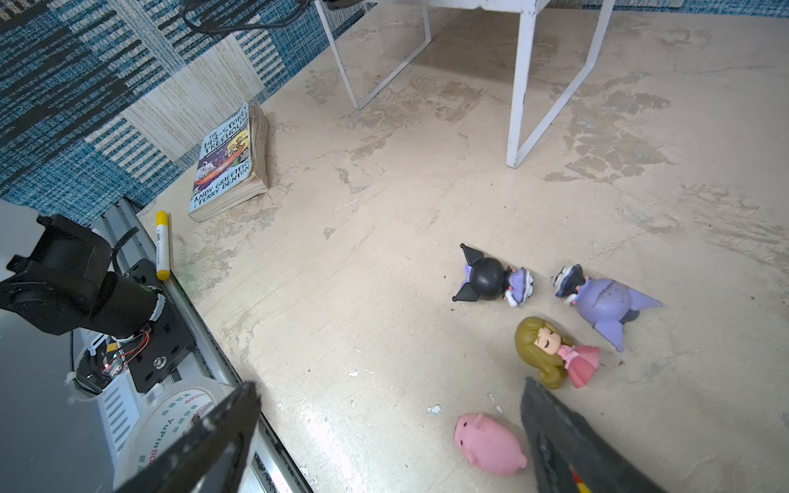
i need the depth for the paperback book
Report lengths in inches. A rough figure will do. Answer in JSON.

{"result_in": 18}

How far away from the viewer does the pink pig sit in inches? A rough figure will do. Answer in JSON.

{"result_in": 8}

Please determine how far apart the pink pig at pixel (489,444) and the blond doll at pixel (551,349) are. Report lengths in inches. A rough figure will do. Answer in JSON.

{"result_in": 3}

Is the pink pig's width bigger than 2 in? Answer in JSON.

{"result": false}

